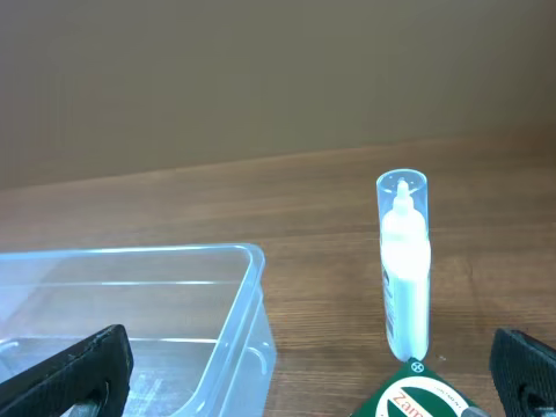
**Question:** With the wrist camera held in place, toward which side should the bottle be moved to centre it horizontally in the image?
**Answer:** Left.

**Question:** In camera terms, the target is the bottle at column 410, row 334: what left/right, up/down and forward/back move should the container at column 39, row 299 make to get there? Measure in millimetres. A rough figure will do.
**Answer:** 305 mm to the right, 4 mm down, 74 mm back.

